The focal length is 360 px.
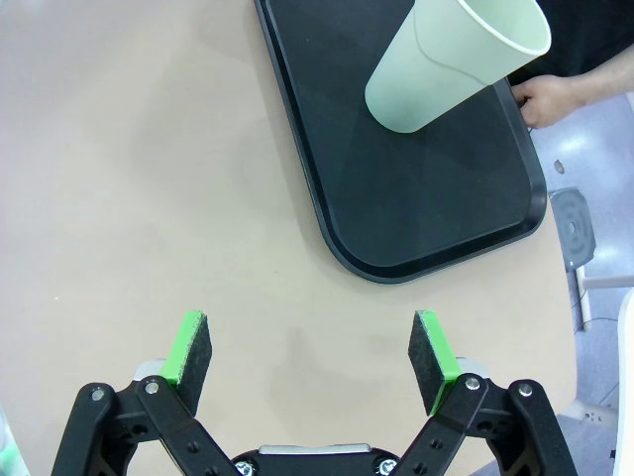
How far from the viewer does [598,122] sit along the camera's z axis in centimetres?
154.4

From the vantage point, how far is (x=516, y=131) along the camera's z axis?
0.352 metres

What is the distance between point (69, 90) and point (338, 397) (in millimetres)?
364

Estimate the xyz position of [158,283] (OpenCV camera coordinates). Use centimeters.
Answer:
(-12.3, 2.8, 25.6)

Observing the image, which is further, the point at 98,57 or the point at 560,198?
the point at 560,198

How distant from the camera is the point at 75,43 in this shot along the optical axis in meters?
0.256

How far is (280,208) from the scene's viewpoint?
28.5 centimetres

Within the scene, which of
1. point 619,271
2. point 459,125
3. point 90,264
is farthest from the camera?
point 619,271

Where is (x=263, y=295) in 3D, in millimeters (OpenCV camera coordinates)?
(-43, 38, 274)

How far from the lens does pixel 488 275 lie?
12.78 inches

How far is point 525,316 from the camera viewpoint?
1.087 ft

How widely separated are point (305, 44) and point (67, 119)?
0.233m

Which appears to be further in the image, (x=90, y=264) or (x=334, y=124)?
(x=334, y=124)

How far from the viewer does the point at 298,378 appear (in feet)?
0.893

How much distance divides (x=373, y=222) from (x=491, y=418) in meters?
0.223

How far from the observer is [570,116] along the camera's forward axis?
4.778 ft

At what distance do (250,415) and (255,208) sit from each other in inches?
6.48

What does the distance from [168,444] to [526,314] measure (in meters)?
0.368

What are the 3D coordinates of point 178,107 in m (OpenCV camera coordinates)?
(-0.119, -0.118, 0.275)

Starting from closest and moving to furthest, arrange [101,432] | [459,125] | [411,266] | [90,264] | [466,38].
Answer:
[101,432], [466,38], [90,264], [411,266], [459,125]

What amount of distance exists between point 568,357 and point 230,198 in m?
0.414

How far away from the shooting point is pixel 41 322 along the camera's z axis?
227 mm

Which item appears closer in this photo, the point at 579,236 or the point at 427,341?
the point at 427,341
